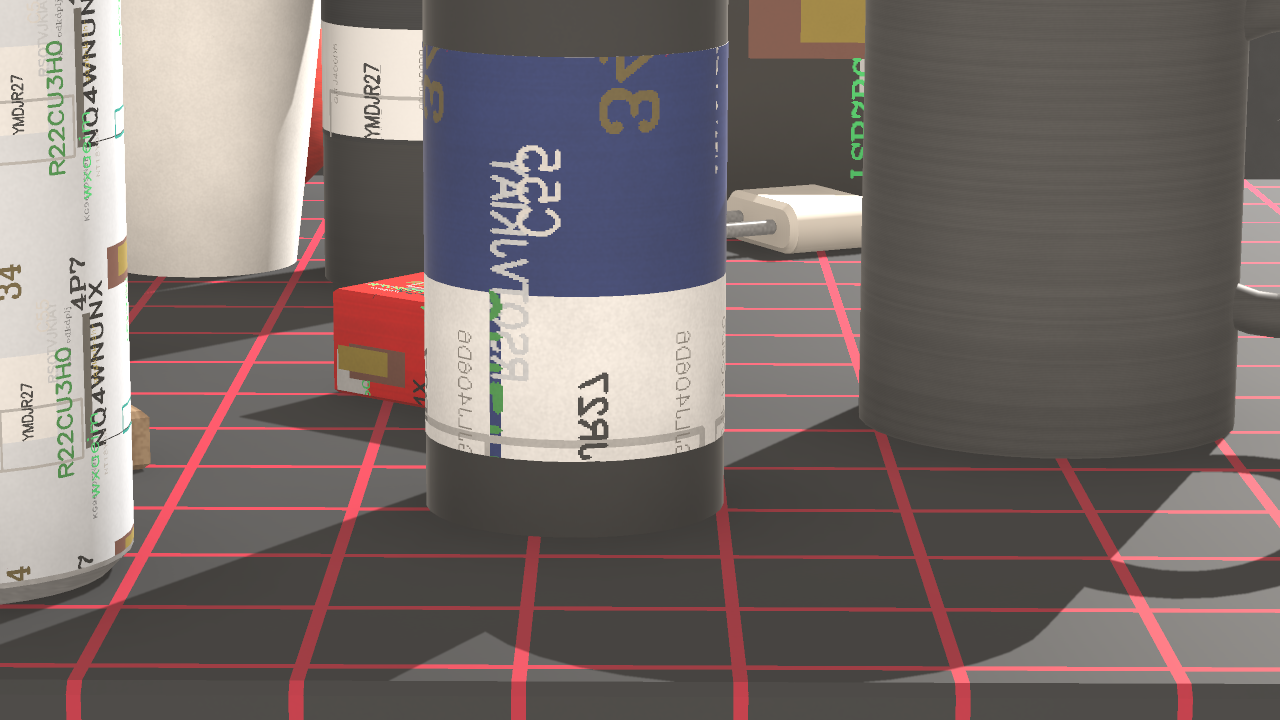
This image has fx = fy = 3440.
**Question:** I need to know: is the charger at (796, 218) nearer the camera than the spot at pixel (554, 101) is? True or false?
**Answer:** false

**Question:** I wonder if the spot at pixel (534, 675) is further away from the camera than the spot at pixel (554, 497). True or false?
**Answer:** false

**Question:** depth from camera for the spot at pixel (683, 653)
**Answer:** about 58.5 centimeters

**Question:** I'm checking: the spot at pixel (115, 200) further than 27 centimeters from the camera? True or false?
**Answer:** true

**Question:** Report the depth value at the spot at pixel (974, 488).
**Answer:** about 70.4 centimeters

